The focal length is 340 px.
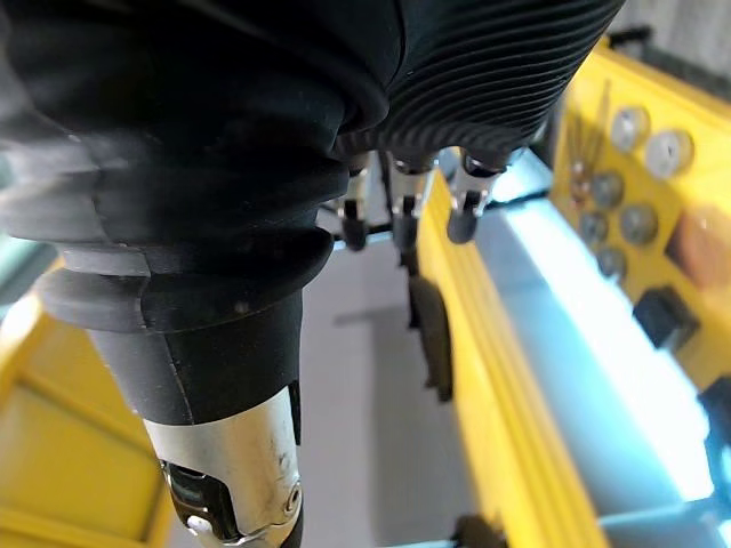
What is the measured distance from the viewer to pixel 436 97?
0.09 meters

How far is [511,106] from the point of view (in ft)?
0.30

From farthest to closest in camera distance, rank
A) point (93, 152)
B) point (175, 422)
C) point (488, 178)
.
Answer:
point (488, 178), point (175, 422), point (93, 152)

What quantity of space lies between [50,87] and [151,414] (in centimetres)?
6.0

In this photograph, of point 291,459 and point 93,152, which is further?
point 291,459

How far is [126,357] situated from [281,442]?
0.04 meters

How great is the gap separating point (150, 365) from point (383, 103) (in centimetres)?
6.9

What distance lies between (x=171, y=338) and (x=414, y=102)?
0.08m

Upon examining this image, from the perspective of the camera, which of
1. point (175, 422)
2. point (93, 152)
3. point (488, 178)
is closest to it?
point (93, 152)

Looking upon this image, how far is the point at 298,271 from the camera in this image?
7.0cm

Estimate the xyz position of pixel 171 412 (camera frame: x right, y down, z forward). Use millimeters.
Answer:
(-38, 26, 71)

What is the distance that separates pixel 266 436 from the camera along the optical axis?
82mm

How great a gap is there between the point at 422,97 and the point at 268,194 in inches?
2.05

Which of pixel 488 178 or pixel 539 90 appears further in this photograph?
pixel 488 178

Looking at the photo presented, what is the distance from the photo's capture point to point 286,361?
0.08 m

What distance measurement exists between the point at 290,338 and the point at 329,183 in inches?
1.40

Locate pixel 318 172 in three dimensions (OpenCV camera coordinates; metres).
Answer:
(-0.007, -0.022, 0.065)

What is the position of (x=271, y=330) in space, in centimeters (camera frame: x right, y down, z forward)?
(-1.8, 0.9, 7.3)

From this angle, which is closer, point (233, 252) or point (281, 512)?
point (233, 252)

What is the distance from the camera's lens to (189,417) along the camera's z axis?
72mm

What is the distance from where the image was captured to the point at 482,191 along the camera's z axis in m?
0.16

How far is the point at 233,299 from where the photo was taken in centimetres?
6.2

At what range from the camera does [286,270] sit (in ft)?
0.22
